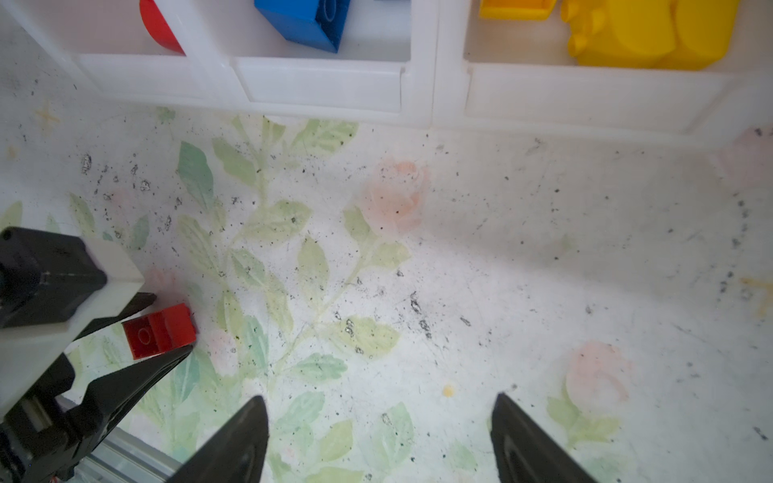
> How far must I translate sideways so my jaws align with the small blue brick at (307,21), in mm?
left: 41 millimetres
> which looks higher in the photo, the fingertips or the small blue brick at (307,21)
the small blue brick at (307,21)
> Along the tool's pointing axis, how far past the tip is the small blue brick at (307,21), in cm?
11.8 centimetres
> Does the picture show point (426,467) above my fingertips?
no
